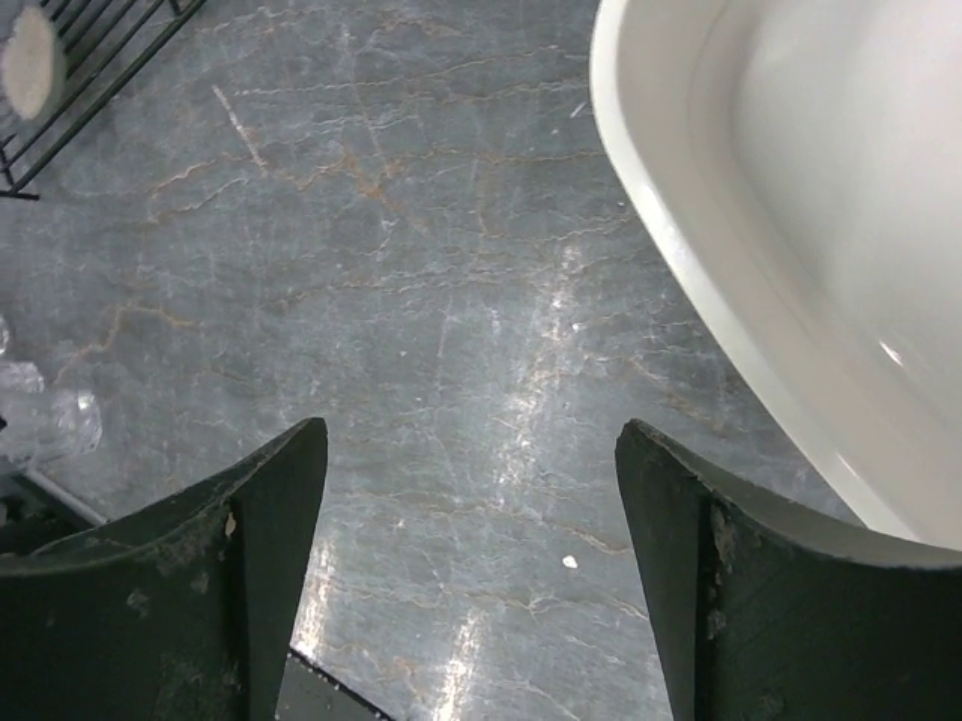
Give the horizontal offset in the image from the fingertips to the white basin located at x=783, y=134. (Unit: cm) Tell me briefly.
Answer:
12.1 cm to the right, approximately.
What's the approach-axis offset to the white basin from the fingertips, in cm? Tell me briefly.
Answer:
Around 12.6 cm forward.
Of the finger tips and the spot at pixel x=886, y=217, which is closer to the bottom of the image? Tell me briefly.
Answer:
The finger tips are nearer the bottom of the image than the spot at pixel x=886, y=217.
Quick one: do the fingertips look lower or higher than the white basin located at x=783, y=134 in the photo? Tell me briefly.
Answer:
In the photo, the fingertips appear lower than the white basin located at x=783, y=134.
